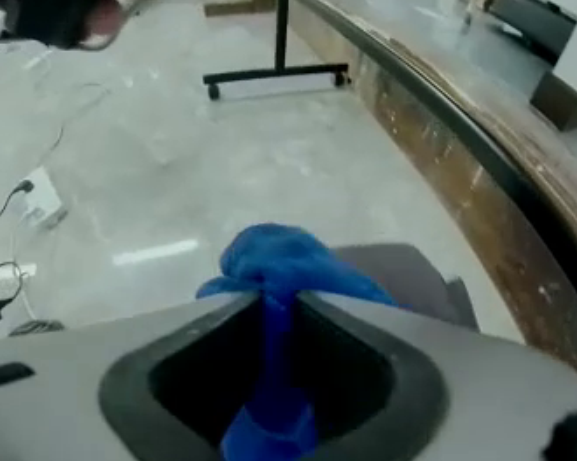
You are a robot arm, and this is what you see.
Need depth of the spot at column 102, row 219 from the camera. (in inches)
about 22.8 in
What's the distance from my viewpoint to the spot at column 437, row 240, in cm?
about 63.3 cm
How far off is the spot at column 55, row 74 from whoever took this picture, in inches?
about 35.5 in
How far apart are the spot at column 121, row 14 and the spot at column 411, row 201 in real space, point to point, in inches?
about 29.2 in
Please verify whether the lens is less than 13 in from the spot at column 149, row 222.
no
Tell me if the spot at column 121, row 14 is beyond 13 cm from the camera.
no
